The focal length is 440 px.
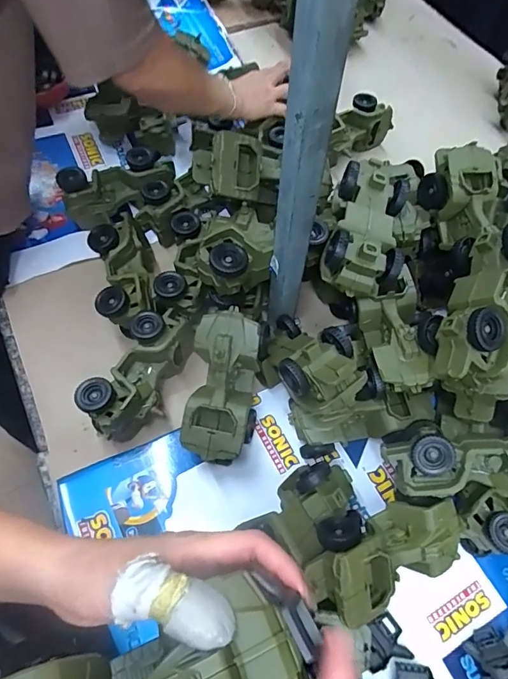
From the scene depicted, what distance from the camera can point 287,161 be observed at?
0.403m

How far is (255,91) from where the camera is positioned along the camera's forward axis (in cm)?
74.4

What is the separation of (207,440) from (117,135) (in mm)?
629

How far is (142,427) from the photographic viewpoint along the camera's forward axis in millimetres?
585

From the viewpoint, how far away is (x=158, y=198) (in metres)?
0.700

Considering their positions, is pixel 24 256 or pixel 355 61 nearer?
pixel 24 256

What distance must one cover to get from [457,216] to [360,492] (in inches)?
14.85

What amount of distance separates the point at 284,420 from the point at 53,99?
0.780 meters

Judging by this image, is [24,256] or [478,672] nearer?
[478,672]

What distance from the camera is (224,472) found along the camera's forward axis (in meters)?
0.563

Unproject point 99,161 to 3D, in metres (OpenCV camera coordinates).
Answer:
(-0.292, -0.335, 0.862)

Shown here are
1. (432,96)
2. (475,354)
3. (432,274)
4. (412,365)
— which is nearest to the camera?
(475,354)

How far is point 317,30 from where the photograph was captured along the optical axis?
0.957 feet

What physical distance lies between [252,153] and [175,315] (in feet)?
0.774

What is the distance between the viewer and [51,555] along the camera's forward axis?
23.4cm

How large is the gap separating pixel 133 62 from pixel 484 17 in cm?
101.3

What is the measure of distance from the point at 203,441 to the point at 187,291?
21.5 cm

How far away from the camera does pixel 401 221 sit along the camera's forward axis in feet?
1.895

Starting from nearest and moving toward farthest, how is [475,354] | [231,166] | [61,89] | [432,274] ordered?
[475,354] → [231,166] → [432,274] → [61,89]

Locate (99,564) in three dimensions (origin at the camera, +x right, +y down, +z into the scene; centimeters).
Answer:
(-7.9, 11.5, 22.3)

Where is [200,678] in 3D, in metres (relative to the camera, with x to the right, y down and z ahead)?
(-0.023, 0.148, 0.186)

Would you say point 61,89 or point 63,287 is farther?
point 61,89

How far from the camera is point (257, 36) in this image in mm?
1034
